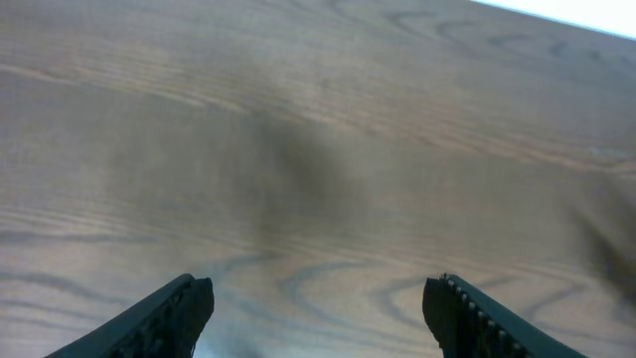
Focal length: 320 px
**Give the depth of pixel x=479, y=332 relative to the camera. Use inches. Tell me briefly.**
I'd say 2.9 in.

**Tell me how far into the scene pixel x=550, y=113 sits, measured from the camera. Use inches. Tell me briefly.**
Somewhere near 21.4 in.

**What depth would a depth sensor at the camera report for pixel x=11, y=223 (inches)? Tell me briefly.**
Roughly 13.2 in from the viewpoint.

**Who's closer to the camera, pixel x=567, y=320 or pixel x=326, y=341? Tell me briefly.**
It's pixel x=326, y=341.

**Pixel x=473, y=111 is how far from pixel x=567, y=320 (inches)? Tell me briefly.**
About 12.4 in, straight-line.

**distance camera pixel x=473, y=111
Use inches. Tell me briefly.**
I'd say 20.3 in.

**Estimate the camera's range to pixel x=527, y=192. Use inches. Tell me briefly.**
Looks like 18.7 in.

